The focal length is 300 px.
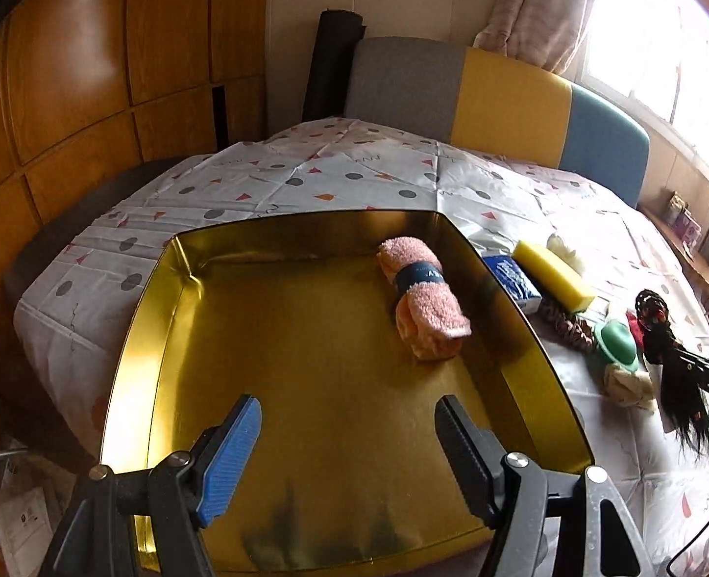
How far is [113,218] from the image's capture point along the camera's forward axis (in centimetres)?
39.3

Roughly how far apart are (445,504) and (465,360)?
11.5cm

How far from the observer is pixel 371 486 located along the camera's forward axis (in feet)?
0.500

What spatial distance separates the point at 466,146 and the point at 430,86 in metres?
0.239

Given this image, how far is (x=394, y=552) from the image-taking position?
0.396 ft

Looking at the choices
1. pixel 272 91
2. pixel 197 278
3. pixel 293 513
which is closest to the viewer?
pixel 293 513

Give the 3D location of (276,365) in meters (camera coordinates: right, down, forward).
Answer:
(-0.058, 0.057, 0.213)

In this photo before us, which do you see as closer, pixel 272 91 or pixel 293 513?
pixel 293 513

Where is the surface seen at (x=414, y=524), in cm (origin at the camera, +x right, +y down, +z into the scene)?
(3.7, 13.6, 13.4)

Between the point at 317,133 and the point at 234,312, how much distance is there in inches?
26.00

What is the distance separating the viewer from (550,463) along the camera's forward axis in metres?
0.148

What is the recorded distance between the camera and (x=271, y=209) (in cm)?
39.1

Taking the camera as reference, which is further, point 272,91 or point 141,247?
point 272,91

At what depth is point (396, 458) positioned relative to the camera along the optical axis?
167 mm

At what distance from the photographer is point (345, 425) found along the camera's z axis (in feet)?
0.599

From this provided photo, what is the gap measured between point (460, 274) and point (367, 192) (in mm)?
226

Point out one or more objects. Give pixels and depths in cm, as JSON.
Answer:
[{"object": "gold box", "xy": [168, 318], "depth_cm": 23.1}]

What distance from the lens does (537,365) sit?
175mm
